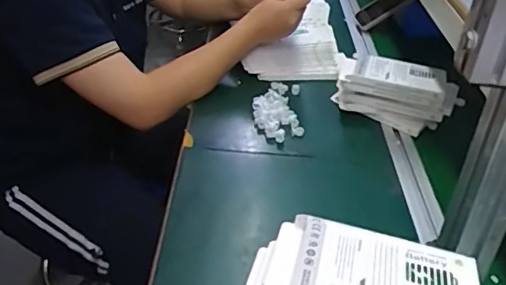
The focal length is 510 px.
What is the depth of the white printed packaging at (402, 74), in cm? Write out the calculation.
Edges: (345, 74), (443, 95)
Actual size ≈ 15.2 cm
Apparent size = √((443 - 345)² + (95 - 74)²) = 100 px
Depth = focal length × actual size / apparent size = 510 × 15.2 / 100 = 77.5 cm
